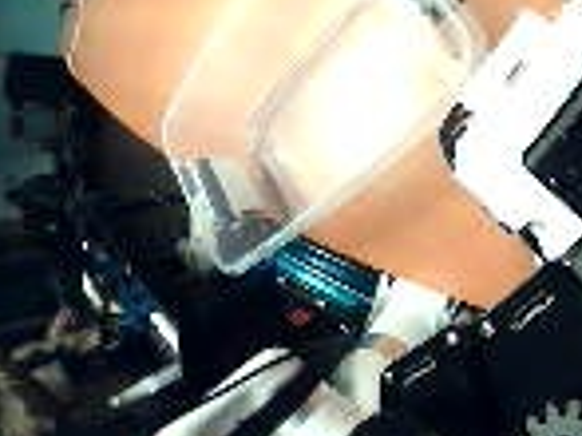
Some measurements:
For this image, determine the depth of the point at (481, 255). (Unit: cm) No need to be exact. About 38 centimetres
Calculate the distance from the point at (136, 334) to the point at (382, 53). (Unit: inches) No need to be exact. About 46 inches
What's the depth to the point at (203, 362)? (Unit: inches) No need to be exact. About 36 inches
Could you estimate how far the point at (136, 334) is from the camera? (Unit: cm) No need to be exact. About 105 centimetres
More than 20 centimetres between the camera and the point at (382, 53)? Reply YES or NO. YES
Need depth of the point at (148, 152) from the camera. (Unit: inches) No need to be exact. About 113 inches
